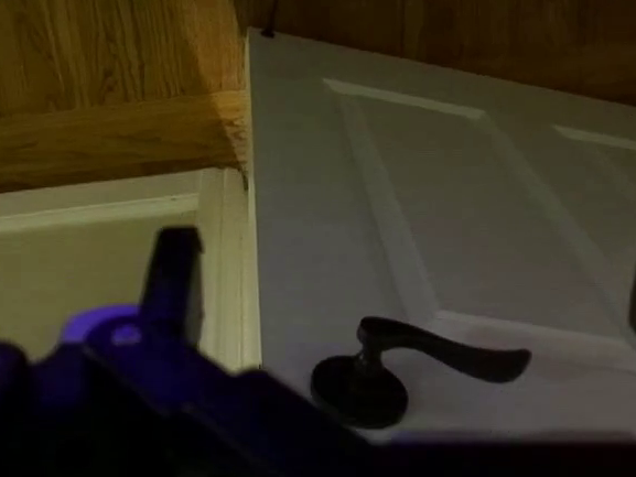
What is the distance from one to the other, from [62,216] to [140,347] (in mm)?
1380

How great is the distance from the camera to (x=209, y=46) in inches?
53.43

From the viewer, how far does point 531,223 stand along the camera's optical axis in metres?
0.852

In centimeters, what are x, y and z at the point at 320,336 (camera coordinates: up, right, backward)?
(-6.9, 0.1, -57.4)

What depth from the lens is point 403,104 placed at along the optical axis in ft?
3.771

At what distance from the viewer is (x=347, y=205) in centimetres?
78.1

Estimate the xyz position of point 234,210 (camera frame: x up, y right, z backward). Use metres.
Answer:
(0.049, -0.147, -1.404)

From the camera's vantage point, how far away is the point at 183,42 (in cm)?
135.0

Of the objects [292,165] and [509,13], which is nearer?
[292,165]

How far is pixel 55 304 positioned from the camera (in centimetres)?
121.7

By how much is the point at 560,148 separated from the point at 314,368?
0.721 m

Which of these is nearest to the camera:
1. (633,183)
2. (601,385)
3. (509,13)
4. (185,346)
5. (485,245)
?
(185,346)

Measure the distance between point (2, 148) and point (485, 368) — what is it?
1148 millimetres

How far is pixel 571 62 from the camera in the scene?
55.40 inches

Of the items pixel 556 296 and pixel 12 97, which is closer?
pixel 556 296

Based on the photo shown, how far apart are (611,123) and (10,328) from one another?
98.0cm

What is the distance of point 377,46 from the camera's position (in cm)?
137.2

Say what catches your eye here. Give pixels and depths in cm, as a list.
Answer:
- door (312, 205): 76.2 cm
